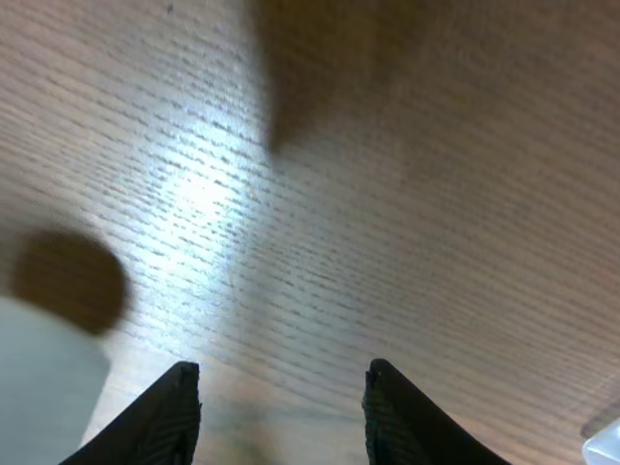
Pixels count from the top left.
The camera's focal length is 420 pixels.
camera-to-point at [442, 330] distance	18.0 cm
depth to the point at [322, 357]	18.7 cm
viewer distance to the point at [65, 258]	15.6 cm
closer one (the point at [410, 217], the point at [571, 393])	The point at [410, 217]
